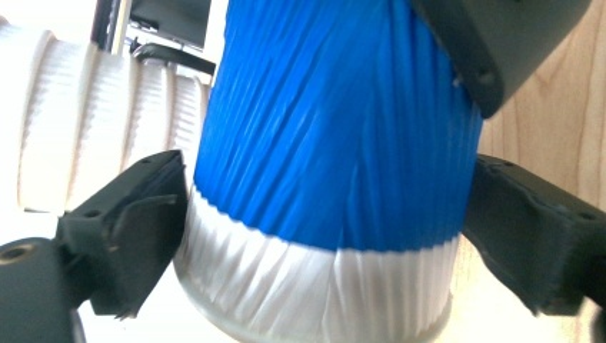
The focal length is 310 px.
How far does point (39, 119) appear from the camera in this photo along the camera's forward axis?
0.108 m

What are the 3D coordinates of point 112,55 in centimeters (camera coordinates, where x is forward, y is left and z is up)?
(13.4, 8.2, 5.1)

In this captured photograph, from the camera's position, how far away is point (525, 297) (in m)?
0.073

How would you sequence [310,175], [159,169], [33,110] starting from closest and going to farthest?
[310,175] < [159,169] < [33,110]

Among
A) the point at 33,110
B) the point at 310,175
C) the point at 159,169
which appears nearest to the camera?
the point at 310,175

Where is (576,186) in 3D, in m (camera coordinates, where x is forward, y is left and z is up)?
(0.109, -0.098, -0.006)

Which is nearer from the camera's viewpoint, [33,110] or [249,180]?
[249,180]

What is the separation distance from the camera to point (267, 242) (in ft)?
0.204

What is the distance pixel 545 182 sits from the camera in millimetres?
79

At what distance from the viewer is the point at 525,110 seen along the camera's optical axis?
0.126 meters

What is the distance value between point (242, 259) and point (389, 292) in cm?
3.1

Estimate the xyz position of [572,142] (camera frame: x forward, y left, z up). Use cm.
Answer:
(11.2, -9.9, 1.0)

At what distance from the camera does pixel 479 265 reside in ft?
0.408

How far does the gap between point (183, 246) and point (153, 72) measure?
0.095 m

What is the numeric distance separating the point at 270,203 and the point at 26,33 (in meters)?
0.124

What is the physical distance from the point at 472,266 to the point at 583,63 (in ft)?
0.288

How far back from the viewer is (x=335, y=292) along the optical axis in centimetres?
6.1

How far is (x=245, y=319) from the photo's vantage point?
64 millimetres

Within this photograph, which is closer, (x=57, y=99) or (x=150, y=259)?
(x=150, y=259)

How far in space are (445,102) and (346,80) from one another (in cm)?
2.4

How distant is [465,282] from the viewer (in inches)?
5.23

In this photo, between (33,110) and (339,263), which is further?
(33,110)
